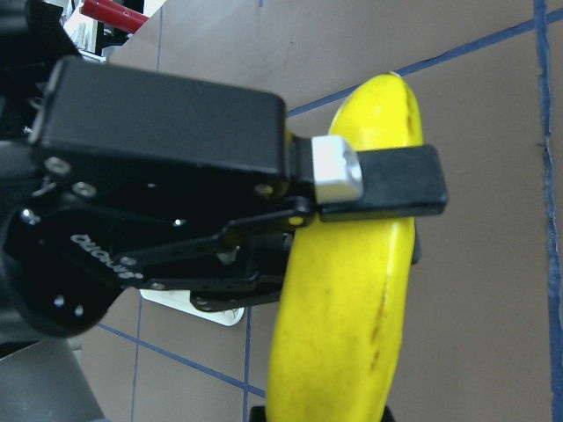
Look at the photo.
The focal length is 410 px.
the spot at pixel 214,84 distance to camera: 95 millimetres
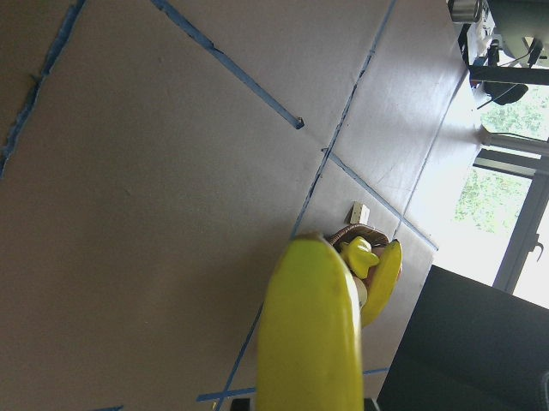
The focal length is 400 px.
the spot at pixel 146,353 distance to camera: 450 millimetres
